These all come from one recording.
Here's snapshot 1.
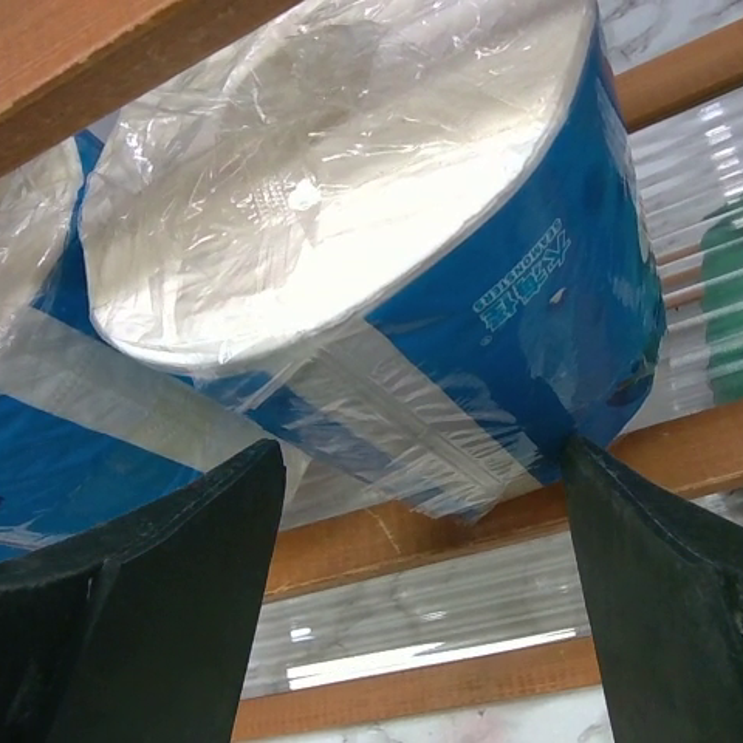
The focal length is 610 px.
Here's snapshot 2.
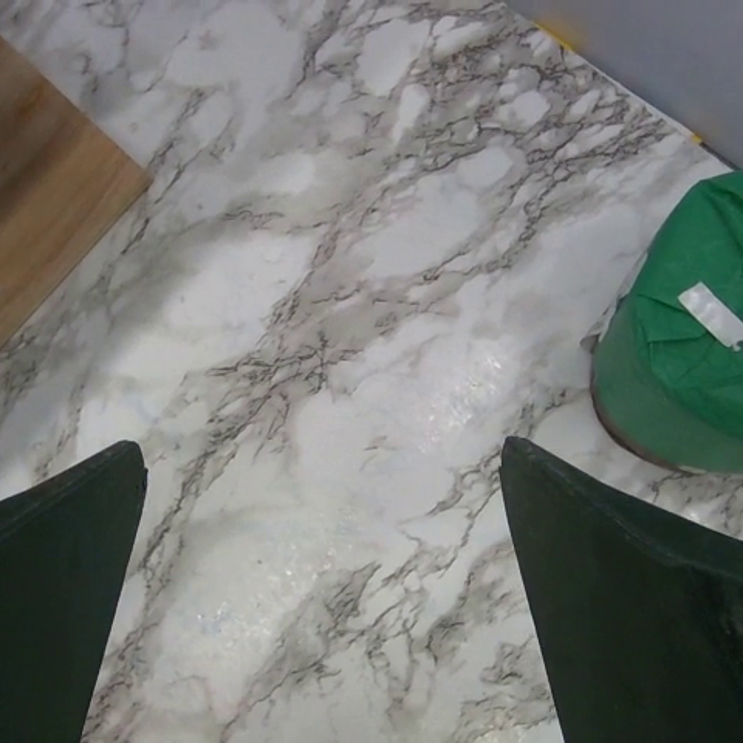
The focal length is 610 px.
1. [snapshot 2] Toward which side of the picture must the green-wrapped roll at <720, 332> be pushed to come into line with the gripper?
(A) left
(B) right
(A)
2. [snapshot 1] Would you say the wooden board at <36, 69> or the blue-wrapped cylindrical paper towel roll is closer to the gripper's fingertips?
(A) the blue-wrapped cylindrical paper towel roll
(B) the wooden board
(A)
